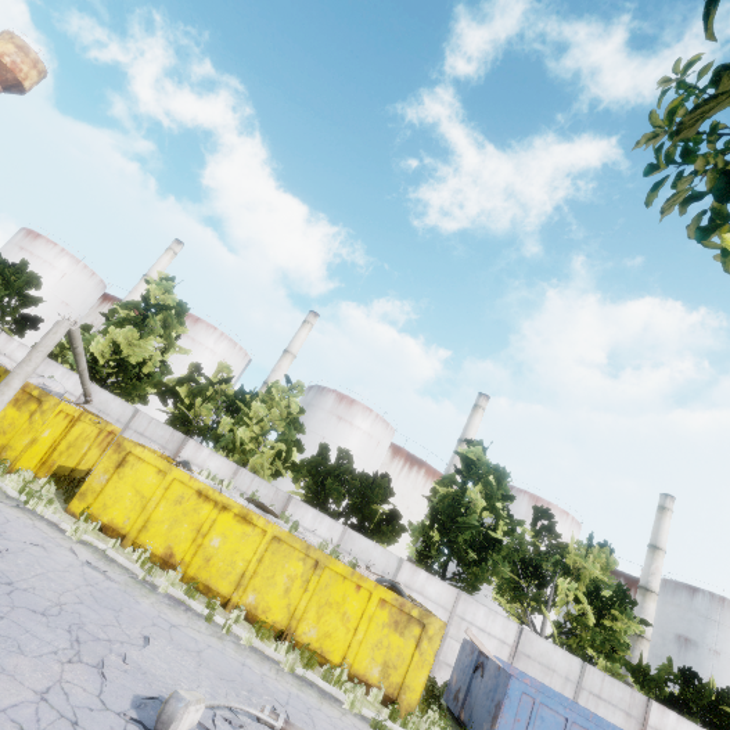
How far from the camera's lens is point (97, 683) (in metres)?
6.50

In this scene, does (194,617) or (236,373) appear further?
(236,373)

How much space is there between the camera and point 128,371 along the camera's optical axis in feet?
79.2

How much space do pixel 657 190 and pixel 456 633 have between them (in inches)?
860

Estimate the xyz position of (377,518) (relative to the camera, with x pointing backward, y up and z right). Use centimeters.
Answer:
(-2529, -843, 62)

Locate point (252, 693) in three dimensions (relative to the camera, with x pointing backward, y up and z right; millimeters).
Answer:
(-8947, -6315, -2200)

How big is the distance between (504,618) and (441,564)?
394cm

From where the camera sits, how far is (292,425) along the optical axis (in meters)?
25.1

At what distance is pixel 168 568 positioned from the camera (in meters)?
13.4

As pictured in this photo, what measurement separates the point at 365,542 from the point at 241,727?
1392 centimetres

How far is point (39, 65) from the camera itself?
215 ft

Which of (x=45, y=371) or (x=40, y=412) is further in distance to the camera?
(x=45, y=371)

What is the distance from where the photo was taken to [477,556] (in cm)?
2359

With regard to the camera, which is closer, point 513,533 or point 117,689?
point 117,689

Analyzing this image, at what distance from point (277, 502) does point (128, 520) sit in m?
8.36

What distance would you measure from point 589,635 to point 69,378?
2860cm

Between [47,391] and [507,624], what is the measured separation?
21.2 meters

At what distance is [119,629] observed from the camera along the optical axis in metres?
8.41

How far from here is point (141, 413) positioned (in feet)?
70.7

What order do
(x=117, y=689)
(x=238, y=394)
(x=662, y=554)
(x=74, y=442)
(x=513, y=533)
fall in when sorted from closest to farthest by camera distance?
(x=117, y=689) → (x=74, y=442) → (x=513, y=533) → (x=238, y=394) → (x=662, y=554)

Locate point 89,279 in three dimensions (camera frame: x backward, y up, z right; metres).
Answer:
(-59.65, 12.13, -38.72)

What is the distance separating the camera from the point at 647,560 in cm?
5418

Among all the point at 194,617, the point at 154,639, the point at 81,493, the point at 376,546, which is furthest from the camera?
the point at 376,546
